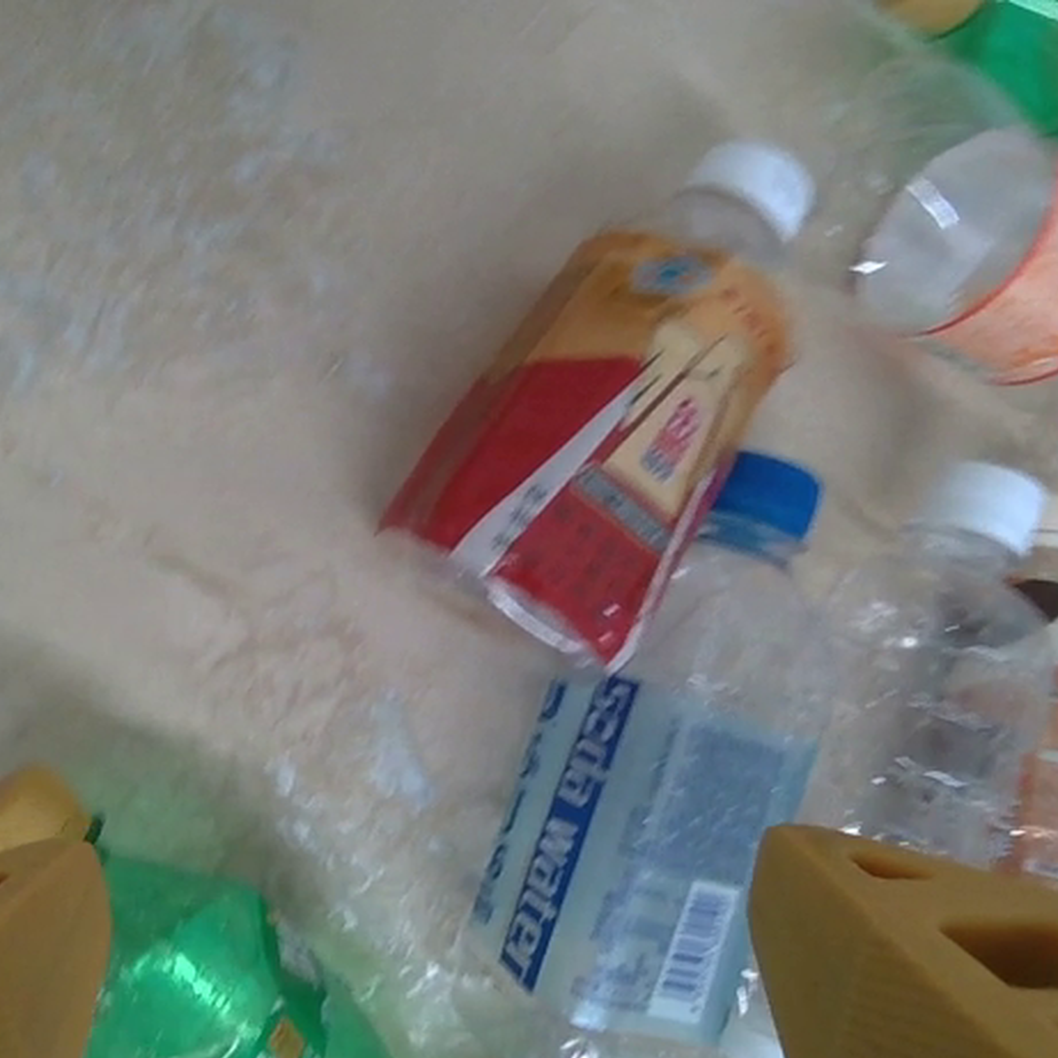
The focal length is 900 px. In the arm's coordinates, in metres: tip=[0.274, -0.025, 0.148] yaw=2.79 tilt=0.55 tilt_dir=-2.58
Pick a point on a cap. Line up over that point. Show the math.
Cap: at (767, 177)
Spot straight below the gripper: (227, 668)
Gap right in the image ≈ 0.119 m
Gap up in the image ≈ 0.119 m
Image right, in the arm's axes = (cos(yaw), sin(yaw)) = (cos(2.79), sin(2.79)) = (-0.939, 0.344)
Image up, in the arm's axes = (-sin(yaw), cos(yaw)) = (-0.344, -0.939)
Move = gap right * image right + gap up * image up = 0.119 * (-0.939, 0.344) + 0.119 * (-0.344, -0.939) = (-0.153, -0.071) m
Target = tip + move = (0.274, -0.025) + (-0.153, -0.071) = (0.121, -0.096) m
Distance to move = sqrt((-0.153)^2 + (-0.071)^2) = 0.169 m
Already lined up (within 0.02 m)? 0.169 >= 0.02, so no
